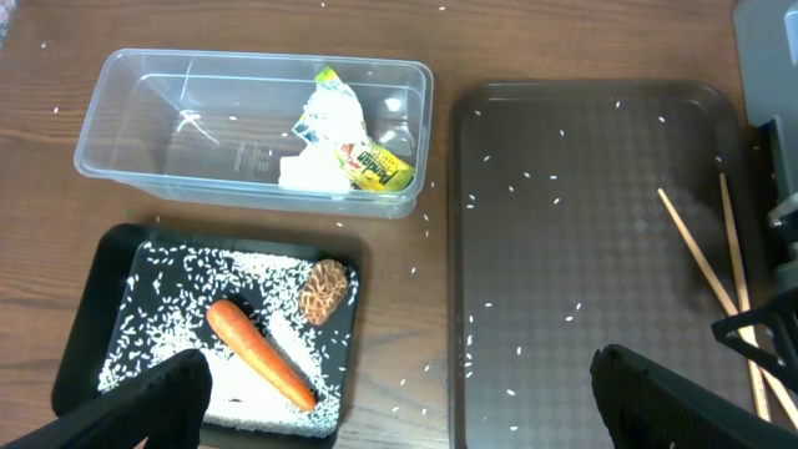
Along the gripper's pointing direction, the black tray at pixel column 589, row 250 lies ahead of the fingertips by 28 centimetres.
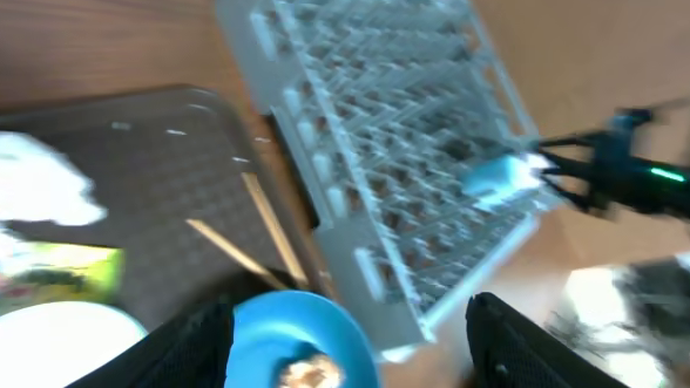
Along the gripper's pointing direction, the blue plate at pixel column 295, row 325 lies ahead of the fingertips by 20 centimetres.
